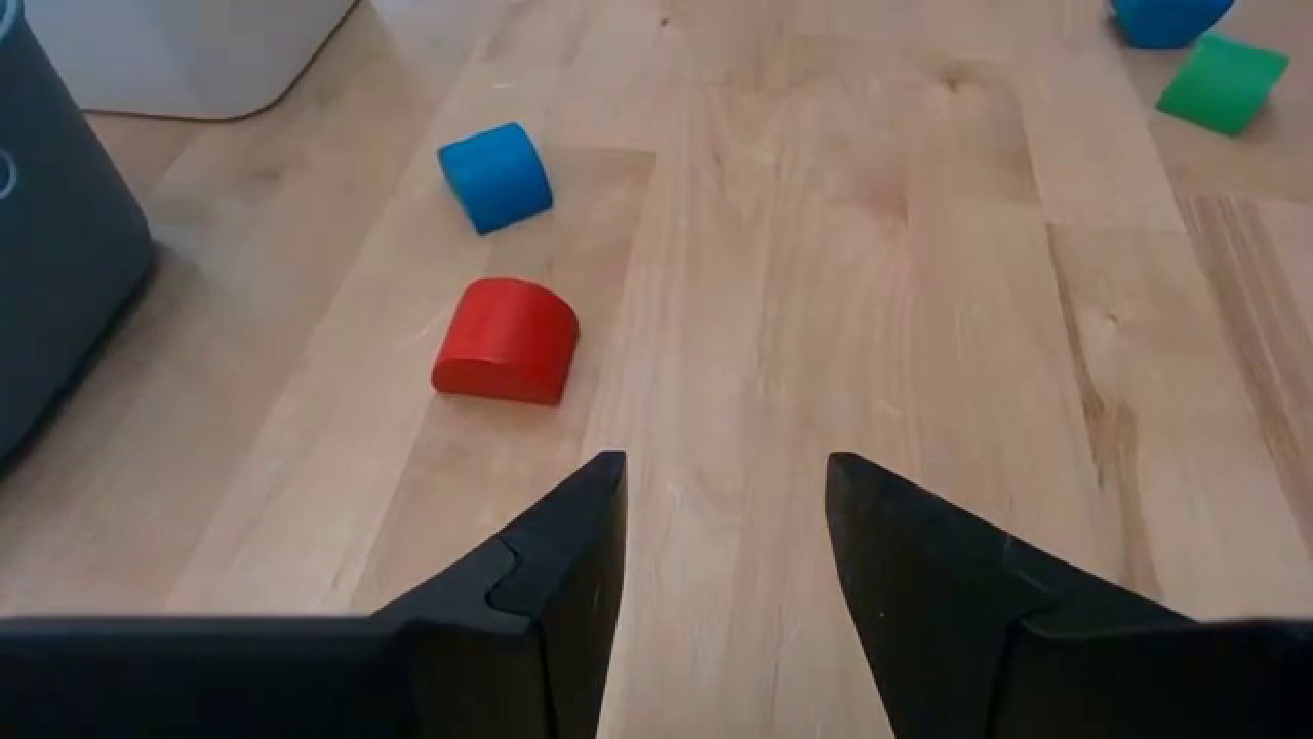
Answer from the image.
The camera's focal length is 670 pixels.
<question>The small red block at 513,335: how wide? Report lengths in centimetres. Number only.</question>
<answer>3.6</answer>
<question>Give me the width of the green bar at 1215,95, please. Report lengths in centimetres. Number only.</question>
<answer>3.0</answer>
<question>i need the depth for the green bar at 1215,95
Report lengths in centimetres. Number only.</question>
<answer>24.9</answer>
